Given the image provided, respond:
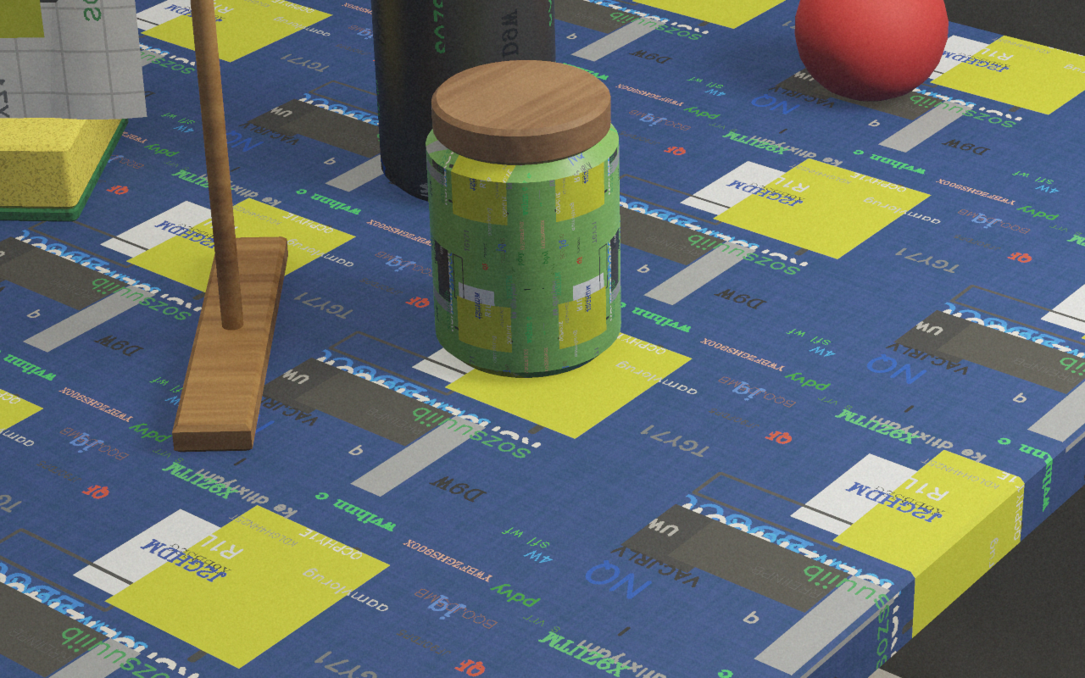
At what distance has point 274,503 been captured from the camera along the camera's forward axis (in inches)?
38.15

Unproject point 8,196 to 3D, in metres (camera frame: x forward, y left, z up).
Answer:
(1.172, 0.239, 0.064)

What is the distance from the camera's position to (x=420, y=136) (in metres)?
1.16

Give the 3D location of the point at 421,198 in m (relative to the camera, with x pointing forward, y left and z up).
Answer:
(1.185, 0.055, 0.064)

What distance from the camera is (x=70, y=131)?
1171 millimetres

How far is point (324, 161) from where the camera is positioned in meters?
1.23

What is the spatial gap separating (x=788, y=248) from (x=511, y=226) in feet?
0.58

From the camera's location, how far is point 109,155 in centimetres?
123.1

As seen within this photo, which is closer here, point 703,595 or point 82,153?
point 703,595

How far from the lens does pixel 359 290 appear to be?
1.11 metres

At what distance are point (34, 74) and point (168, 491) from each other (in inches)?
6.59

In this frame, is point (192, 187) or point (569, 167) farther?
point (192, 187)

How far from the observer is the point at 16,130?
117.4cm

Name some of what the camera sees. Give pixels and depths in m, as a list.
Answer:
- jar (525, 218): 1.003 m

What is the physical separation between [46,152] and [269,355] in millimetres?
172

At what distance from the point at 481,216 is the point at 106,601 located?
8.27 inches

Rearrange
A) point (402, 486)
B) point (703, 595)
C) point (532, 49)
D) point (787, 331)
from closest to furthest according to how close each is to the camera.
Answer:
point (703, 595)
point (402, 486)
point (787, 331)
point (532, 49)

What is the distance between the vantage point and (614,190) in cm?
102.6
